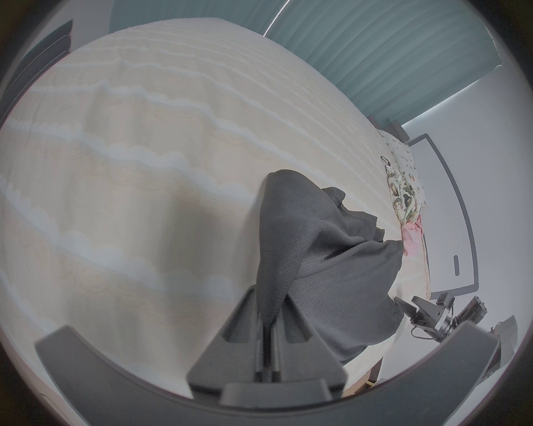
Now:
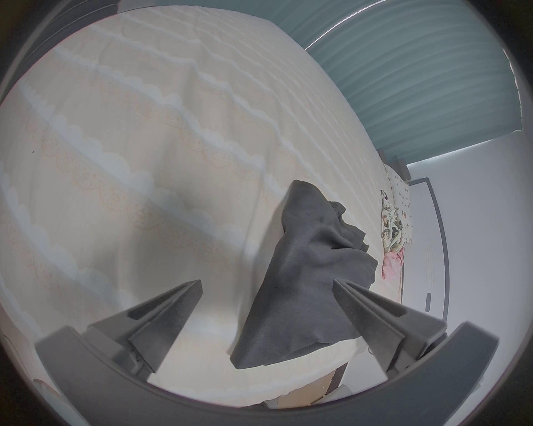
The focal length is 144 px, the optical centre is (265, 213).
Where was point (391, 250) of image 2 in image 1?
[408, 221]
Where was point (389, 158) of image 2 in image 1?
[382, 122]
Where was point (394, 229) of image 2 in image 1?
[406, 196]
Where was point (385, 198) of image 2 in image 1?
[387, 164]
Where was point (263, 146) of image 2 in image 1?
[183, 137]
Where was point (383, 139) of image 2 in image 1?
[370, 105]
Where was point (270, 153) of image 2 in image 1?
[196, 143]
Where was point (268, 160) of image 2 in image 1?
[192, 152]
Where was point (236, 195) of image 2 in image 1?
[143, 214]
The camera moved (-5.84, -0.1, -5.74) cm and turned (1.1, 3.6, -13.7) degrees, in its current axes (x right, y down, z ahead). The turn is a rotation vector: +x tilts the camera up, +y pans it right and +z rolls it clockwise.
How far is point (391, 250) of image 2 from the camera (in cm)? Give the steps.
Same point in image 1: (408, 221)
Lens distortion: too large to triangulate
Estimated depth ~ 48.9 cm
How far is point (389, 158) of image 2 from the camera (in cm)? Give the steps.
Same point in image 1: (382, 122)
Lens distortion: too large to triangulate
Estimated depth ~ 142.8 cm
